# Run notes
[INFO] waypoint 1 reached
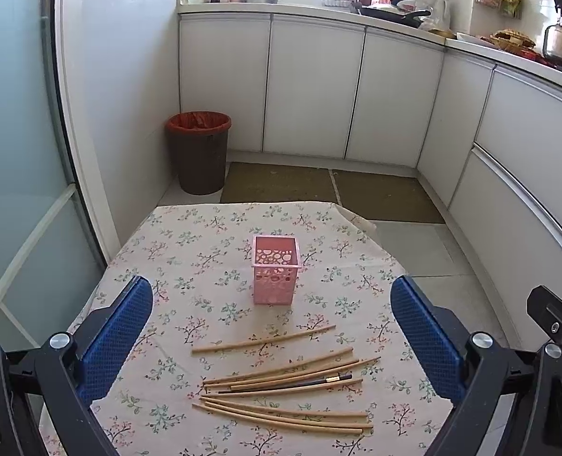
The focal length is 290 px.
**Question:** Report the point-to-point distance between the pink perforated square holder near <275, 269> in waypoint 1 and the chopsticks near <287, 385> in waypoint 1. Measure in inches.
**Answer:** 7.2 inches

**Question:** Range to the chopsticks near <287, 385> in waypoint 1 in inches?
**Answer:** 15.4 inches

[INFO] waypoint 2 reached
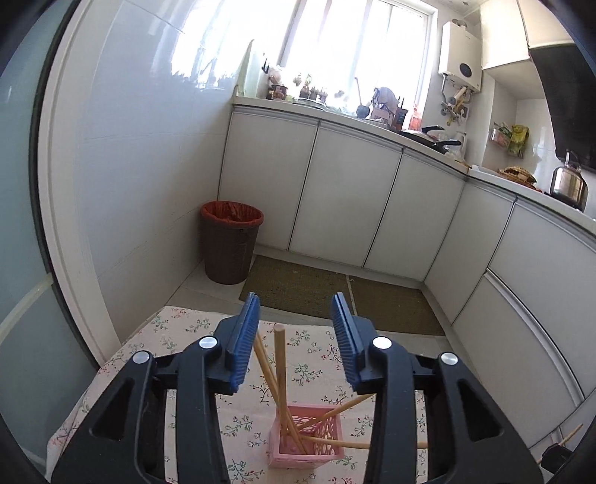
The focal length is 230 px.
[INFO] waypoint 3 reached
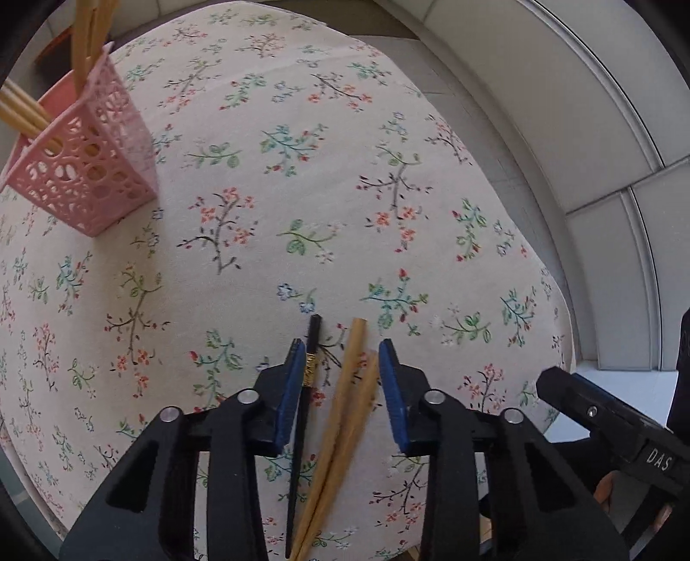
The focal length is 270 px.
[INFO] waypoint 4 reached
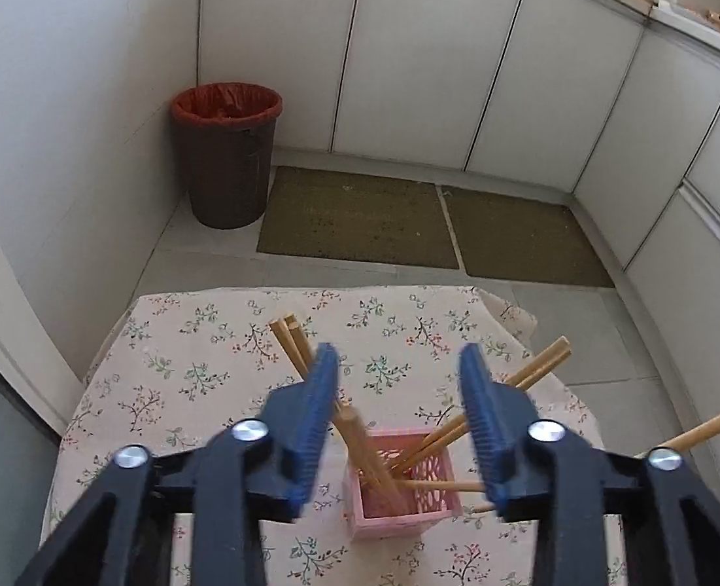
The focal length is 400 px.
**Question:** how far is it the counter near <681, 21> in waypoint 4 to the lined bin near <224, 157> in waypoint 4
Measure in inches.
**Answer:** 46.2 inches

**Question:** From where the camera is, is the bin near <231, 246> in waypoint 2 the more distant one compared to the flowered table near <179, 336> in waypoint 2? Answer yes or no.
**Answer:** yes

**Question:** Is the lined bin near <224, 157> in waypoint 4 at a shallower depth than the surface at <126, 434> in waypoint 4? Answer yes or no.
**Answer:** no

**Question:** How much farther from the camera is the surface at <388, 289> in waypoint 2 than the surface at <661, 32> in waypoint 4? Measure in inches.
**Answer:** 20.1 inches

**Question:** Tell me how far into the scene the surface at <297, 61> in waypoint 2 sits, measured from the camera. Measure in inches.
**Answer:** 50.3 inches

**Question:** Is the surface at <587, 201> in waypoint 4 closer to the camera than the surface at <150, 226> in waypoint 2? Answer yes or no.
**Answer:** no

